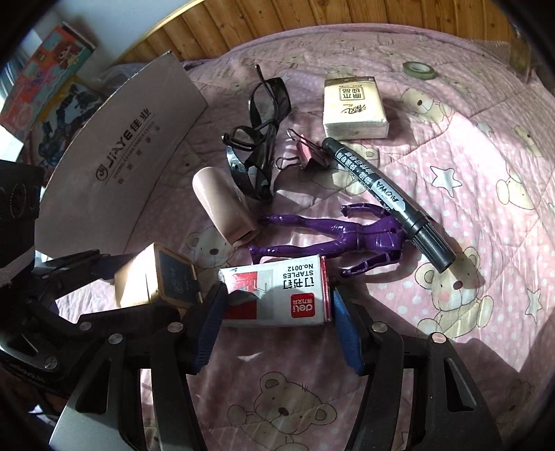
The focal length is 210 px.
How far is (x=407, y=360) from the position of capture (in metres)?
0.058

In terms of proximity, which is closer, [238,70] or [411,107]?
[411,107]

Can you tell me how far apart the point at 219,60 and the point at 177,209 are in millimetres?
523

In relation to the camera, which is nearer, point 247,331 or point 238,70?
point 247,331

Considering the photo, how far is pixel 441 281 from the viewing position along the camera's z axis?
9.9cm

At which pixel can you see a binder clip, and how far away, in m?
[305, 151], 0.162 m

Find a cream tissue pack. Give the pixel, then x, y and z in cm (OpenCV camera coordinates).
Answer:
(353,107), at (6.7, -10.4, 15.1)

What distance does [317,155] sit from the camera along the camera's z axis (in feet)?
0.523

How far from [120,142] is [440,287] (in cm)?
32.7

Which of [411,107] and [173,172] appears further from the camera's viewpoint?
[173,172]

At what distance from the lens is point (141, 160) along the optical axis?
0.223 m

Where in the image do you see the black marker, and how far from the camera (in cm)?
(388,197), 11.2 cm

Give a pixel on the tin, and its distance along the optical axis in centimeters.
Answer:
(156, 281), 10.6 centimeters

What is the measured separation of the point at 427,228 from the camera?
9.1 cm

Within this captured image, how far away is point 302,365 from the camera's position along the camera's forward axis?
0.107m

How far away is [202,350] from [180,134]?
0.963 feet

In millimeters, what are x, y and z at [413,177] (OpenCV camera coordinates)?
(105, -39, 134)

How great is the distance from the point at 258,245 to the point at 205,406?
0.129 meters

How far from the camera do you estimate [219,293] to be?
4.14 inches

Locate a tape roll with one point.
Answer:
(418, 70)

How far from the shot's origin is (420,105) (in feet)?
0.519

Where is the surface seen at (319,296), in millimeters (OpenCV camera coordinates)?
(23, 33, 102)
